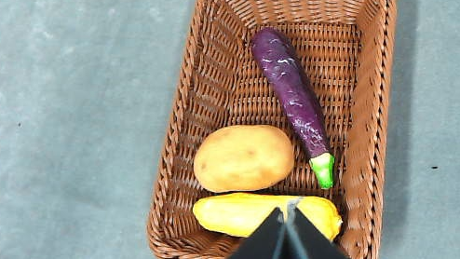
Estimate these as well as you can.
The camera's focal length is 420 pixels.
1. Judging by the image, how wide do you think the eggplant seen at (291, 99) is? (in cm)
~3.0 cm
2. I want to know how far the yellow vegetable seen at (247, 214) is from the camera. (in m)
~0.358 m
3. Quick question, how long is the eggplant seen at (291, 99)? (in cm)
~15.5 cm
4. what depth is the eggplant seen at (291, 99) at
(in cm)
~38.4 cm
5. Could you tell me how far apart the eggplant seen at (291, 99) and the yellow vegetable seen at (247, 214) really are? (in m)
~0.111 m
